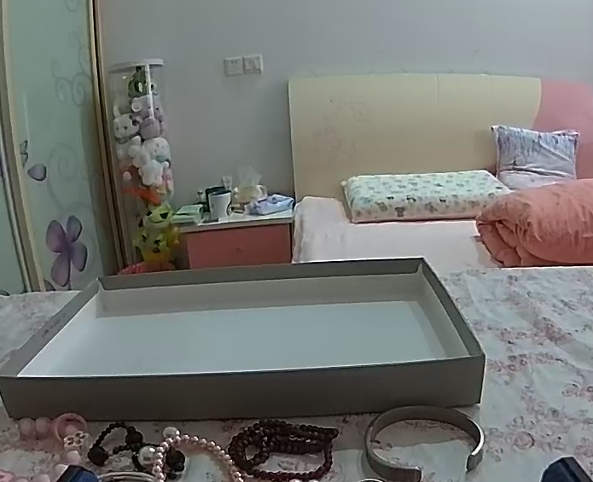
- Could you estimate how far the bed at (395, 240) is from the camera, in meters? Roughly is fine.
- 1.73 meters
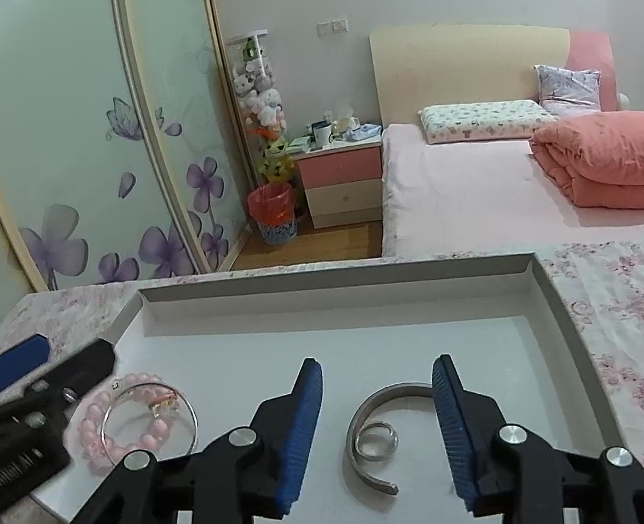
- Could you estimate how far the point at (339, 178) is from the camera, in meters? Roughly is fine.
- 1.88 meters
